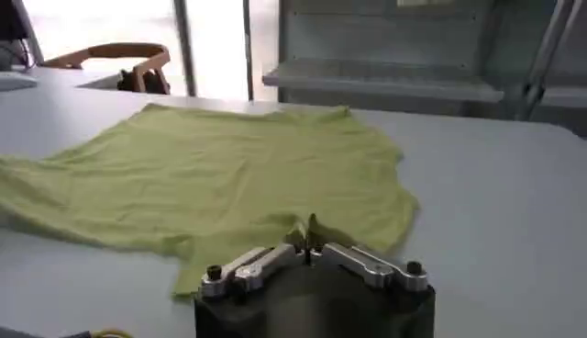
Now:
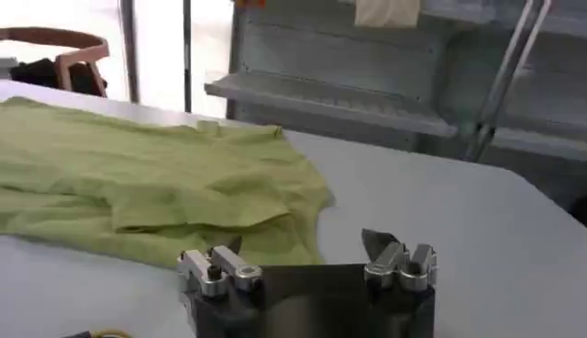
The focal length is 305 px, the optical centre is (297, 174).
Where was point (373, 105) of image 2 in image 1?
[419, 78]
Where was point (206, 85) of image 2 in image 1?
[264, 77]
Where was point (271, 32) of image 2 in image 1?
[315, 20]
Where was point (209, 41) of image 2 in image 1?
[256, 36]
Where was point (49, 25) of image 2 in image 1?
[118, 40]
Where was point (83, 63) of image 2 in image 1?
[152, 70]
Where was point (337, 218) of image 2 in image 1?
[410, 168]
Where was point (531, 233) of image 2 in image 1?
[571, 171]
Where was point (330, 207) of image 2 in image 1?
[400, 163]
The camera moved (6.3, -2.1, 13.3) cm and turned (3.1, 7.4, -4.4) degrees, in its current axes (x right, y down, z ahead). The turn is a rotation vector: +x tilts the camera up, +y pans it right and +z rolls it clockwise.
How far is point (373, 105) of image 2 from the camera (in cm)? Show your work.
Match in image 1: (419, 78)
Lens distortion: small
Corrected for the turn = (419, 78) rotated by (-3.1, -7.4, 4.4) degrees = (380, 107)
Shift in x = 380 - 373 = 7 px, too small to triangulate
Estimated depth ≈ 114.8 cm
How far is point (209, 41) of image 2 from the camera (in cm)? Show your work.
Match in image 1: (256, 36)
Lens distortion: small
Corrected for the turn = (256, 36) rotated by (-3.1, -7.4, 4.4) degrees = (227, 48)
Shift in x = 227 - 209 = 18 px
Pixels from centre = 227 - 297 = -70 px
Depth = (focal length × move right - pixels from centre × move ahead) / shift = (305 × 6.3 - (-70) × 13.3) / 18 = (1921.5 - (-931)) / 18 = 2852.5 / 18 = 158.5 cm
